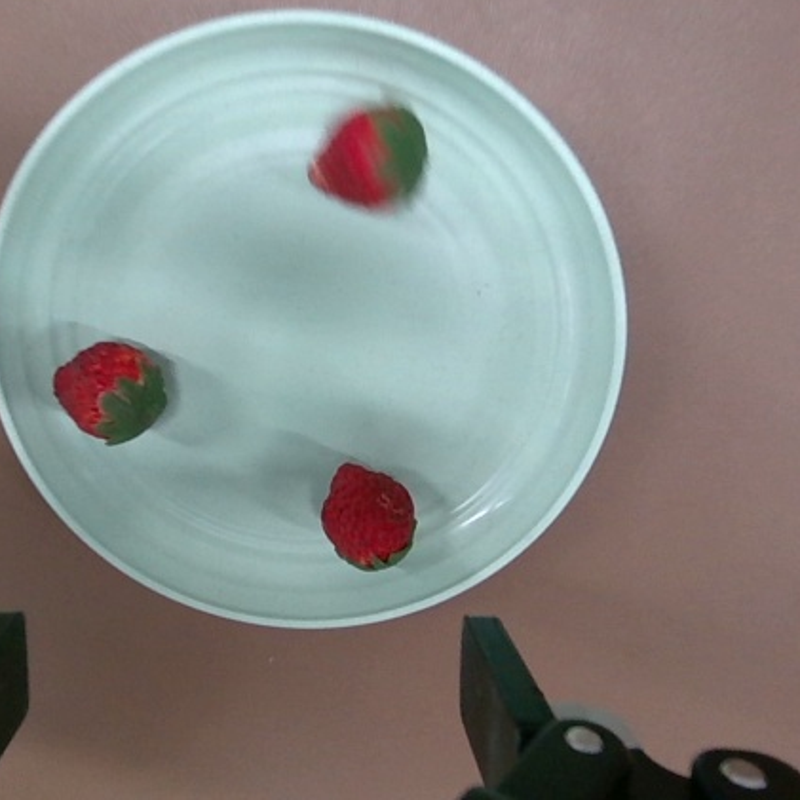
How far do I need to slide sideways to line up with the plate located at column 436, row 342?
[A] 2.3 inches left
[B] 2.3 inches right
B
Work out how far the gripper fingertips are from the red strawberry located at column 111, row 386.
[A] 1.8 inches
[B] 3.9 inches
[C] 0.8 inches
B
Measured only along the gripper's pointing direction, how far away from the fingertips is the plate?
[A] 1.1 inches
[B] 1.9 inches
[C] 6.3 inches
[D] 3.5 inches
D
